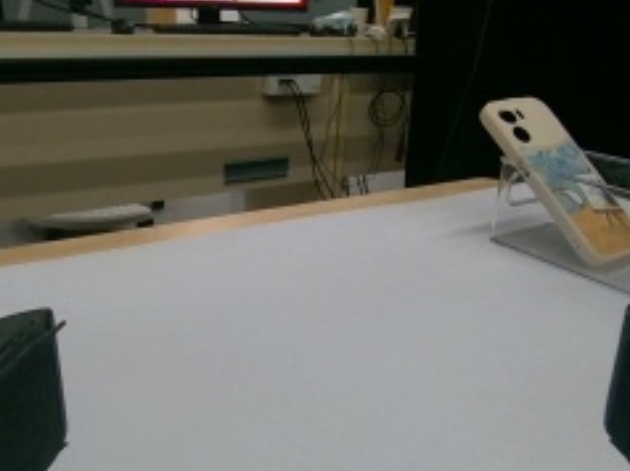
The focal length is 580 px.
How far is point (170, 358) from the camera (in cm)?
32.3
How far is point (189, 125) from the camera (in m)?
1.54
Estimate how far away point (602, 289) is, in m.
0.42
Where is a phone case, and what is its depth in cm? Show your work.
Pixel: (596, 226)
Edges: (504, 99), (622, 259)
Size in the image = sqrt((622 - 504)^2 + (259 - 99)^2) = 199 px
Real size: about 16.8 cm
Distance = focal length * real size / size in the image = 580 * 16.8 / 199 = 49.0 cm
